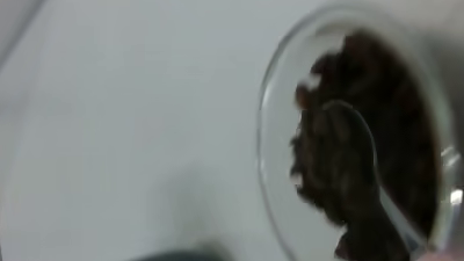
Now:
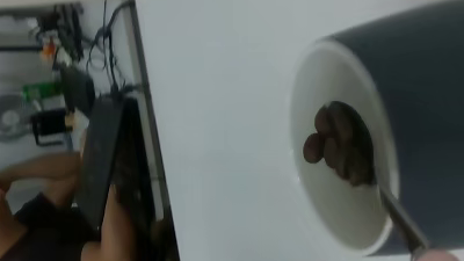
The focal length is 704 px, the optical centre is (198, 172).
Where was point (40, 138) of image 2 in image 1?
out of view
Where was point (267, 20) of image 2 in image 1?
[88, 257]
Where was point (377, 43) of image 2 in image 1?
out of view
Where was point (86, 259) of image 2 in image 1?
out of view
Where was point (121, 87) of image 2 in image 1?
out of view
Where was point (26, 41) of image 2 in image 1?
out of view
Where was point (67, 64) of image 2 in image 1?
out of view
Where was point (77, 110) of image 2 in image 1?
out of view
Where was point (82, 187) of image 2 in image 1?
out of view
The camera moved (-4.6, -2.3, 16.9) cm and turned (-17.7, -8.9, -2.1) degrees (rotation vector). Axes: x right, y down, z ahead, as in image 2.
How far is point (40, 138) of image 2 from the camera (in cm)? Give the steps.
Match in image 1: out of view, so can't triangulate
Estimated depth ≈ 246.3 cm
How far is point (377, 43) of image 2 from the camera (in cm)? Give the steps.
Match in image 1: out of view, so can't triangulate
Estimated depth ≈ 22.8 cm
